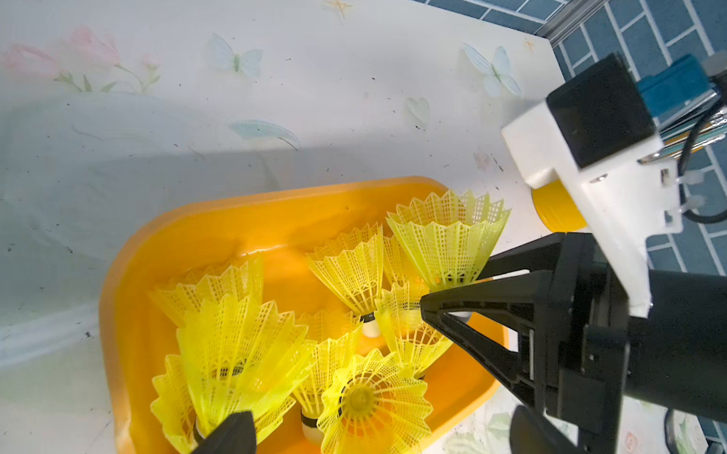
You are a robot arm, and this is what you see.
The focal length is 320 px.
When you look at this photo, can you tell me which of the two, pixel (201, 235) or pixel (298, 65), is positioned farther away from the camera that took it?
pixel (298, 65)

